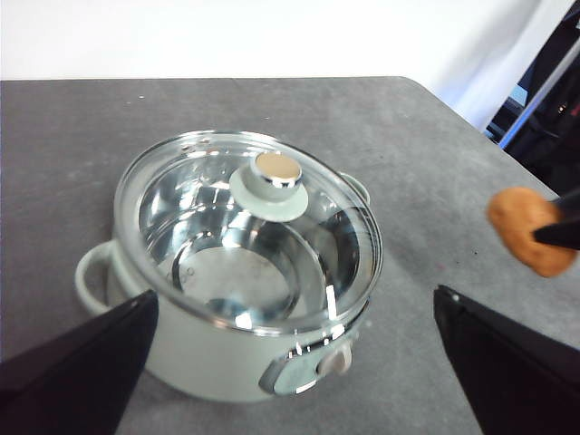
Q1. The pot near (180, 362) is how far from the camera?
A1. 13 inches.

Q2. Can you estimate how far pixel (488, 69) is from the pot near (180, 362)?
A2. 54 inches.

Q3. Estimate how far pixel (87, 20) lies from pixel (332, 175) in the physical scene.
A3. 18 inches.

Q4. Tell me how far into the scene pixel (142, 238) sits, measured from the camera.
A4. 13 inches.

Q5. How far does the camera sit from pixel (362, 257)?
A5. 15 inches.

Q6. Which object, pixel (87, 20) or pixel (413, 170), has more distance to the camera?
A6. Pixel (413, 170).

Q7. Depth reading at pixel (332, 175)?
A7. 18 inches.

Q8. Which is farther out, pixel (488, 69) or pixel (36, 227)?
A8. Pixel (488, 69).

